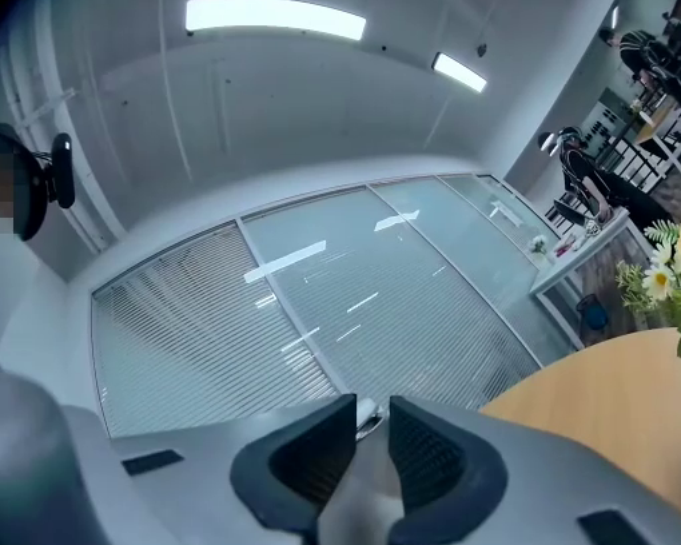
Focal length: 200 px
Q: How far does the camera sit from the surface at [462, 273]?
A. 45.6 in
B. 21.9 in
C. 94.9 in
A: A
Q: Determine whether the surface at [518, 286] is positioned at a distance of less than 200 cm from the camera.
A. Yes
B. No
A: A
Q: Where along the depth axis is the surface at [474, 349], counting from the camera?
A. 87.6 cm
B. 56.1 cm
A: A
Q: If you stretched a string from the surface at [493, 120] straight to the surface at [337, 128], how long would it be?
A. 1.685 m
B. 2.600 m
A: B
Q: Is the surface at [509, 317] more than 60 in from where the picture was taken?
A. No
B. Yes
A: A
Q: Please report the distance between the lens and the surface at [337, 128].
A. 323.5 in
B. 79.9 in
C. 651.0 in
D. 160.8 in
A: B
